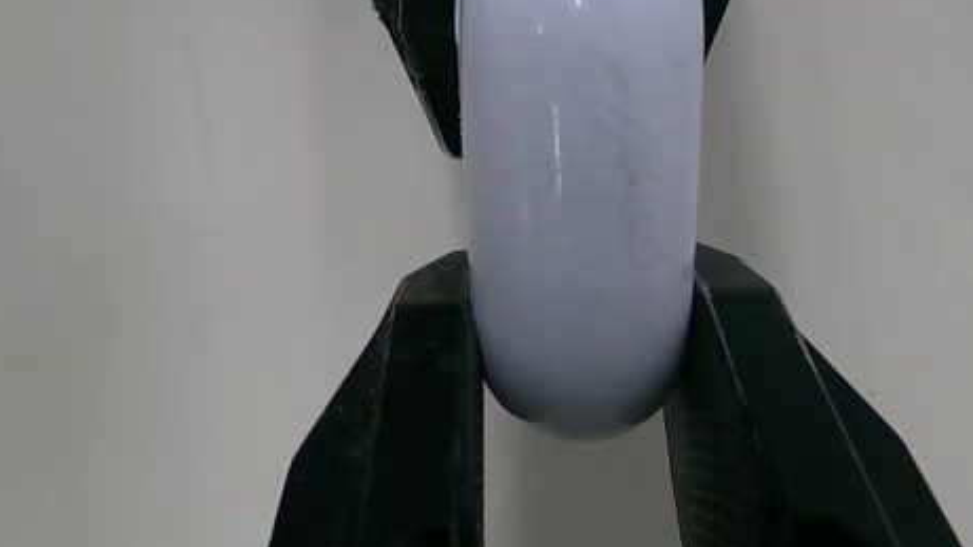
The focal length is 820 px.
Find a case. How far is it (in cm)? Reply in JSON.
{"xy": [579, 157], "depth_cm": 6.7}
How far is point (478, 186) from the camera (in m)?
0.073
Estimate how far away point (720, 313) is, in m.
0.071
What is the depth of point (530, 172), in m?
0.068
